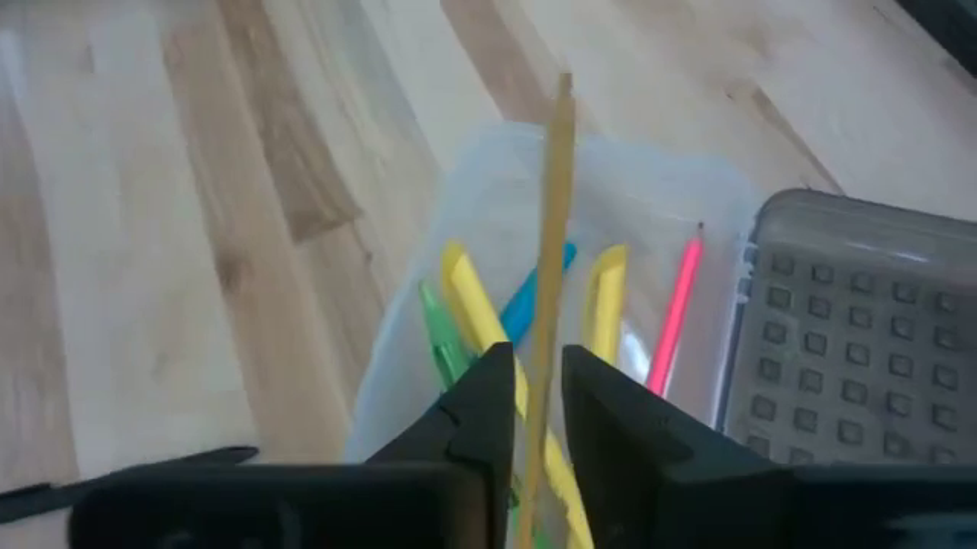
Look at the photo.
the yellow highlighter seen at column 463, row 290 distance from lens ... 21.3 centimeters
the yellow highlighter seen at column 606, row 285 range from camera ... 22.2 centimeters
